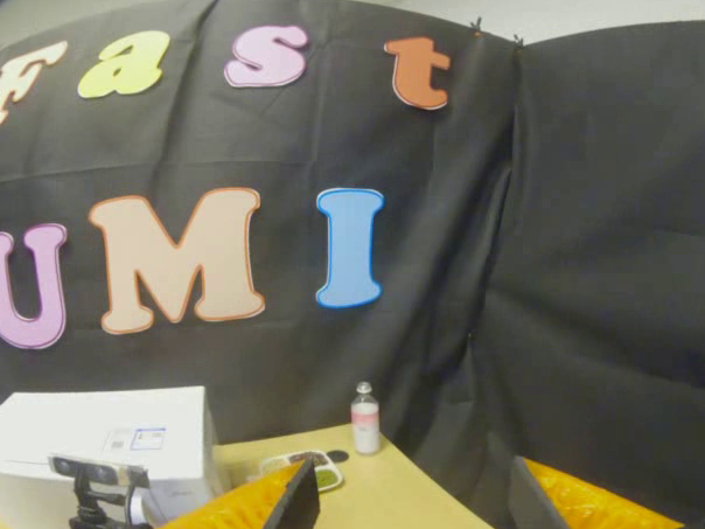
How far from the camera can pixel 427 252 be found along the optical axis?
902 millimetres

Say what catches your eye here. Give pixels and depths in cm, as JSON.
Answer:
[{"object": "small bottle", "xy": [364, 420], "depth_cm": 72.8}]

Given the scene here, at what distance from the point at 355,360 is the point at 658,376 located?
69.4 cm

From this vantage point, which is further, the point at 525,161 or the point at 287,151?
the point at 525,161

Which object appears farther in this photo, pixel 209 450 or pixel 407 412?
pixel 407 412

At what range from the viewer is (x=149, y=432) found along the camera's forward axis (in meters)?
0.420

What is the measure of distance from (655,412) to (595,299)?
0.309 m

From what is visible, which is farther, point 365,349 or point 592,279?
point 365,349

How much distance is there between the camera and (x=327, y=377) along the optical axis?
866mm

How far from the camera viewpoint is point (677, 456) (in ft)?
1.386

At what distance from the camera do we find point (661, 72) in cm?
53.7

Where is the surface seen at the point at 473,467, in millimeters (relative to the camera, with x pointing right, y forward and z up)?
(352, 934, -699)

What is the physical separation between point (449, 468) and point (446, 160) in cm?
101.1

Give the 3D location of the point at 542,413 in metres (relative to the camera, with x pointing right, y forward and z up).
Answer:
(0.461, 0.761, -0.412)

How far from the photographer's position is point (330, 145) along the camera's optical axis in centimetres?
82.3

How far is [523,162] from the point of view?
911mm

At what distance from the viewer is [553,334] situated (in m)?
0.768

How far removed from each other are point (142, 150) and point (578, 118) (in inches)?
40.22
